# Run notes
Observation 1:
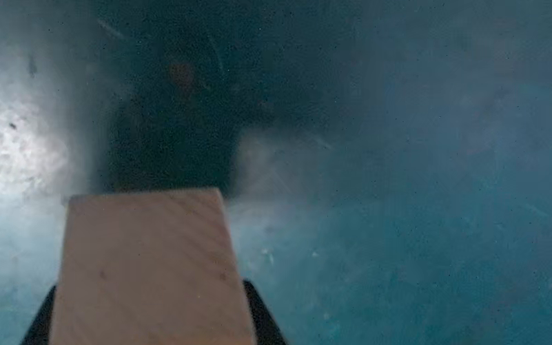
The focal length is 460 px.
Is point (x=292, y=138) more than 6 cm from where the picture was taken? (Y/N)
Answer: Y.
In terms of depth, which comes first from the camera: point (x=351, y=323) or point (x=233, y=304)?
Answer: It looks like point (x=233, y=304) is nearer.
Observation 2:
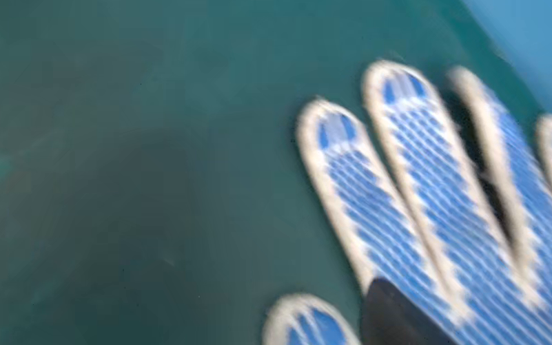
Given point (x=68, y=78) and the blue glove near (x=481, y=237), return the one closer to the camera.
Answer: That would be point (x=68, y=78).
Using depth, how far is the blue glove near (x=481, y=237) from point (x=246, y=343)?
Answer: Estimated: 10.3 cm.
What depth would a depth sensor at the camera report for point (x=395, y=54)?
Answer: 24.1 cm from the camera.
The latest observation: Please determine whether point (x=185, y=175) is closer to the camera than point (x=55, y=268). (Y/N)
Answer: N.
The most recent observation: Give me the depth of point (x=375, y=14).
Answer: Maybe 24.5 cm.
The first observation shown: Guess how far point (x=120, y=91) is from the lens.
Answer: It's about 9.5 cm away.
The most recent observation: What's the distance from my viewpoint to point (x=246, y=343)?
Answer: It's 17.9 cm away.
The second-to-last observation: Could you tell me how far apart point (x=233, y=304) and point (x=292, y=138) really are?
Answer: 4.1 cm
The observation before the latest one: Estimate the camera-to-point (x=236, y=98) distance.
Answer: Roughly 10.4 cm.
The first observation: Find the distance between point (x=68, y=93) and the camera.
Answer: 9.2 cm from the camera.
